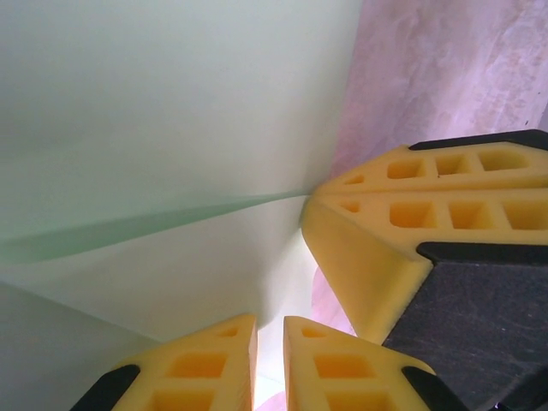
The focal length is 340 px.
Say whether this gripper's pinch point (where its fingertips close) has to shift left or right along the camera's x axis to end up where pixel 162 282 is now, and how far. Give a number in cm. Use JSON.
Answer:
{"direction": "left", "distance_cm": 2.5}

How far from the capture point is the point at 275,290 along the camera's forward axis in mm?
113

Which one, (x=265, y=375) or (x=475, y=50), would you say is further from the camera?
(x=475, y=50)

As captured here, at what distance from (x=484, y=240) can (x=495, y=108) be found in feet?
0.748

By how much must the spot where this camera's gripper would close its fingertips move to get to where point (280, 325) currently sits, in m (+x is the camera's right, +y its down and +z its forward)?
(0.004, 0.009, 0.031)

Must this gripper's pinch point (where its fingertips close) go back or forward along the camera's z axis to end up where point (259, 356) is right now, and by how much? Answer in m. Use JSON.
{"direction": "forward", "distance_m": 0.027}

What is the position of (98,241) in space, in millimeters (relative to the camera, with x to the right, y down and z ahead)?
(-32, 6, 62)

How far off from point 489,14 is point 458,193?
0.465 ft

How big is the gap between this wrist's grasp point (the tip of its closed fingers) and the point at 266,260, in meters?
0.021

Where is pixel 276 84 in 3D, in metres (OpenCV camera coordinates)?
(0.002, -0.029, 0.080)

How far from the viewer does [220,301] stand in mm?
94

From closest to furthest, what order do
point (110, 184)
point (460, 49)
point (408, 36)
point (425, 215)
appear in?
point (110, 184) → point (425, 215) → point (408, 36) → point (460, 49)

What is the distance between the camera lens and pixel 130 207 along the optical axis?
64 mm

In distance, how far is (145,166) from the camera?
2.49 inches

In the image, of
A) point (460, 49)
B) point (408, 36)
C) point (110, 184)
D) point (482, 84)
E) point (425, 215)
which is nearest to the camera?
point (110, 184)

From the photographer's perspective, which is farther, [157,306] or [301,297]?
[301,297]

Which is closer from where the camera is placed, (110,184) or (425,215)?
(110,184)

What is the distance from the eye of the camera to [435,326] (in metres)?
0.073

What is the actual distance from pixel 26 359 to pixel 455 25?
0.590 ft

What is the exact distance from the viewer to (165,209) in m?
0.070

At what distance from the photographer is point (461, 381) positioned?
79mm

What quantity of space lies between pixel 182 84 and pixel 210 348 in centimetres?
5.4

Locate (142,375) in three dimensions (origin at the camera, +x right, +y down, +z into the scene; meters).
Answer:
(-0.023, 0.030, 0.061)

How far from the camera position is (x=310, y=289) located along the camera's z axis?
0.131m

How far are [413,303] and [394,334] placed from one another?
0.011 metres

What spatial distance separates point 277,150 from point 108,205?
4.4cm

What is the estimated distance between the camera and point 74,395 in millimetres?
70
